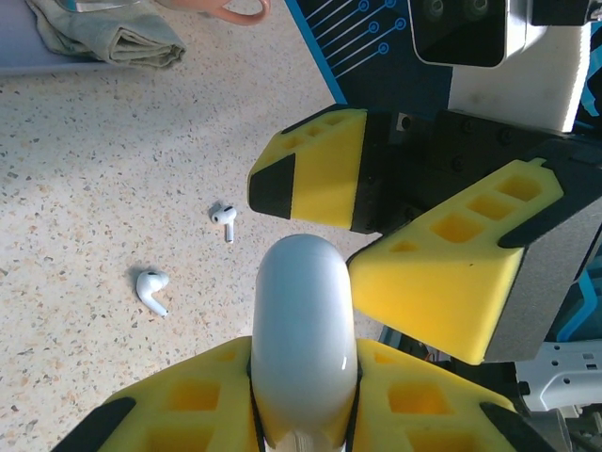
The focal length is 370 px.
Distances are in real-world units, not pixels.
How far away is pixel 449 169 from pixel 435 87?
1.675ft

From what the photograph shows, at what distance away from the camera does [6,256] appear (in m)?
0.194

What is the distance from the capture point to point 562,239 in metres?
0.087

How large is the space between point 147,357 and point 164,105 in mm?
203

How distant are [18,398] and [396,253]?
8.02 inches

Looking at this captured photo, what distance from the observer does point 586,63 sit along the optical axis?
0.123 metres

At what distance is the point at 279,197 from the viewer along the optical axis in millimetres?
152

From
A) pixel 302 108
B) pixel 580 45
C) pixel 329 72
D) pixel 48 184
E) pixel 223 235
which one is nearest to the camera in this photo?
pixel 580 45

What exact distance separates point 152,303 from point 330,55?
55.1 centimetres

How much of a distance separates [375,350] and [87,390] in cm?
19.7

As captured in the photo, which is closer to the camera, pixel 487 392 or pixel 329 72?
pixel 487 392

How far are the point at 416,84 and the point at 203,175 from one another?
44.0cm

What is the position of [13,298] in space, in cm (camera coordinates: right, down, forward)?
(-15.1, 3.9, 19.1)

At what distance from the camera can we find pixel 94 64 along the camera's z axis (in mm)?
252

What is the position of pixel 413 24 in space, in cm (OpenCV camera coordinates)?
(4.4, -7.8, 14.2)

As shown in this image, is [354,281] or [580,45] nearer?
[354,281]

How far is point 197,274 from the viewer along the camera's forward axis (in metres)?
0.287

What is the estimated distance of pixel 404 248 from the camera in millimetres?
93

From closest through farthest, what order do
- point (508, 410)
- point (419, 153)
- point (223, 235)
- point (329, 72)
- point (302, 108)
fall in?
point (508, 410) → point (419, 153) → point (223, 235) → point (302, 108) → point (329, 72)

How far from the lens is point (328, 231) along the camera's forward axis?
0.461m

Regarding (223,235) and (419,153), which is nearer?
(419,153)

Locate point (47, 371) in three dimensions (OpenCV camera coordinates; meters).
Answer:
(-0.135, 0.078, 0.193)

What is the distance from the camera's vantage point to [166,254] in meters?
0.271
